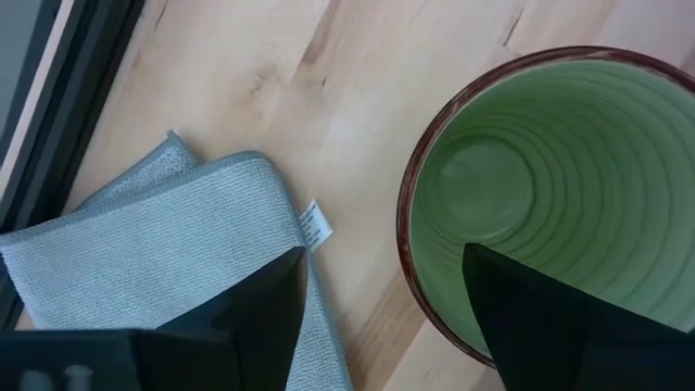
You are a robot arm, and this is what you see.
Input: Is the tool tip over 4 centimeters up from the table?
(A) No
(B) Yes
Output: (B) Yes
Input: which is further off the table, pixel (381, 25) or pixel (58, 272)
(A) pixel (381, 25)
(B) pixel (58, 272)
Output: (B) pixel (58, 272)
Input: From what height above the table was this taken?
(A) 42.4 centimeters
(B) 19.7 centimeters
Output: (B) 19.7 centimeters
